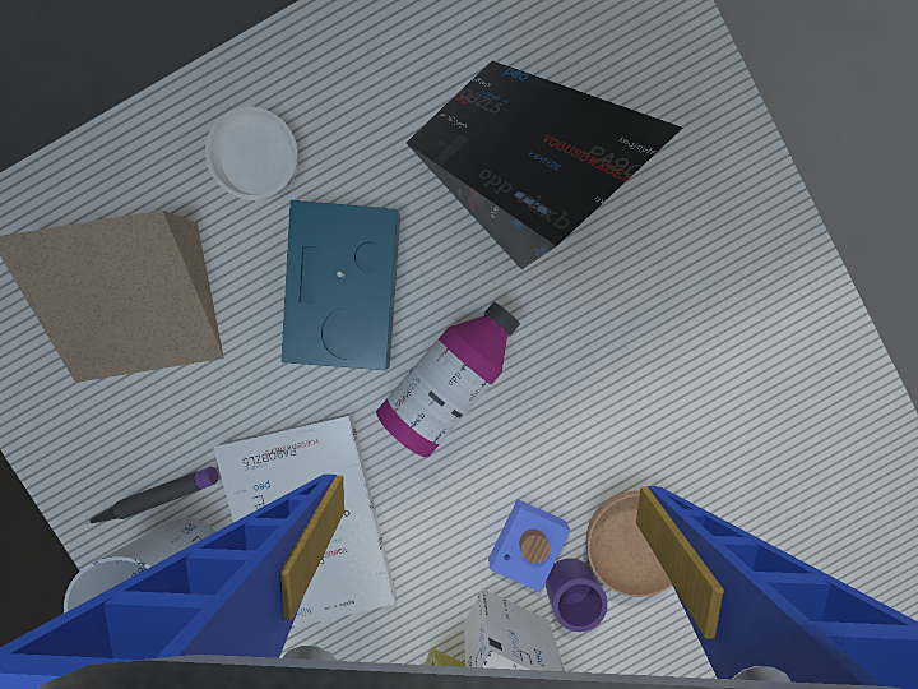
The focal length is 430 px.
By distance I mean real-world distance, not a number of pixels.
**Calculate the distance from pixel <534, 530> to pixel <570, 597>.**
0.086 m

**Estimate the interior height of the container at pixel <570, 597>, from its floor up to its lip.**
0.030 m

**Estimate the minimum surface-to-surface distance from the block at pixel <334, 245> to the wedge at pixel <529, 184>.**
0.047 m

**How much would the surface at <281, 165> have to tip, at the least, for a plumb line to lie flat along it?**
90°

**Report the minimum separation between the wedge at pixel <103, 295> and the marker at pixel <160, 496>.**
0.094 m

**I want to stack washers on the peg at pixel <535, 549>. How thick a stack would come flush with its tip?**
0.012 m

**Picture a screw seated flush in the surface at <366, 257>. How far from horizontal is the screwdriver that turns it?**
90°

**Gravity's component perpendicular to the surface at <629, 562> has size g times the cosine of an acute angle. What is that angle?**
32°

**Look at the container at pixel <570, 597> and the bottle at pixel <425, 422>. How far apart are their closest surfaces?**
0.163 m

